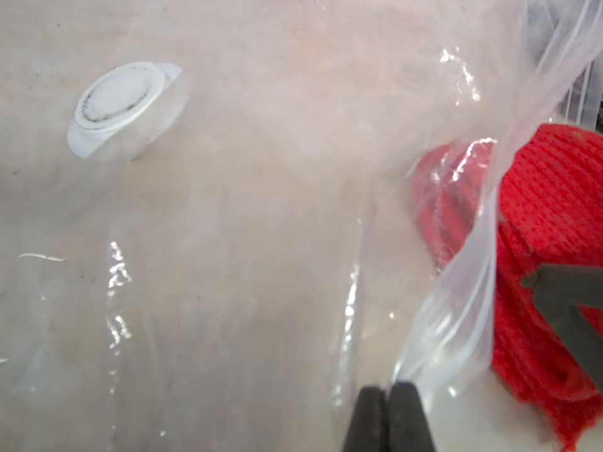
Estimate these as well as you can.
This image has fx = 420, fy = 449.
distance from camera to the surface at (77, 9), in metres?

around 0.253 m

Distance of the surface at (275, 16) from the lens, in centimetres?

around 29.3 cm

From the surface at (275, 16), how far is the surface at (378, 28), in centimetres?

around 8.3 cm

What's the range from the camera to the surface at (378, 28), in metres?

around 0.318 m

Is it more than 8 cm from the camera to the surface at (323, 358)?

yes

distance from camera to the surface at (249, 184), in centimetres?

around 20.9 cm

